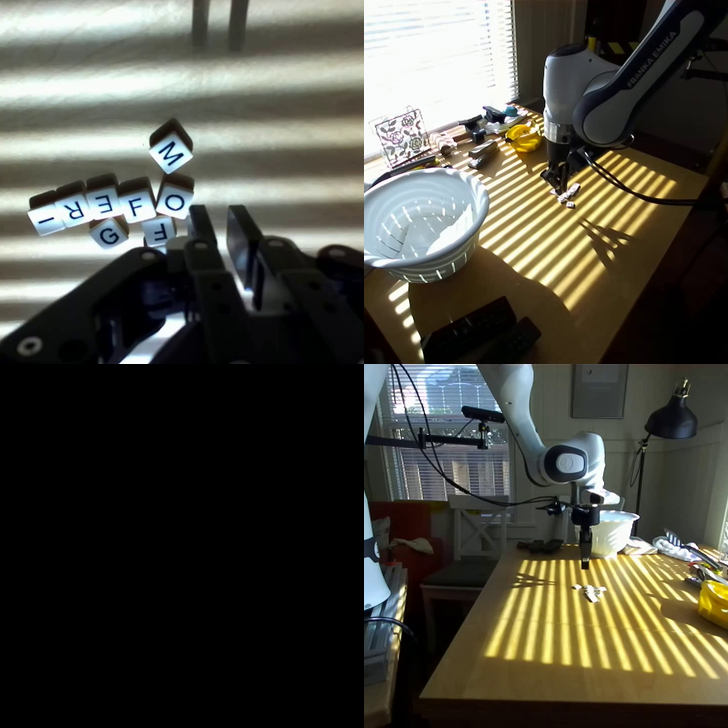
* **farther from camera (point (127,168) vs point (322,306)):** Point (127,168)
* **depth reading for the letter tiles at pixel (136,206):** 21.9 centimeters
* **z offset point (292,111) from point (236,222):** 5.0 centimeters
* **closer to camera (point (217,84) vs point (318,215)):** Point (217,84)
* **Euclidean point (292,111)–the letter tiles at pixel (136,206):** 10.2 centimeters
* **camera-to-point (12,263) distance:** 23.7 centimeters
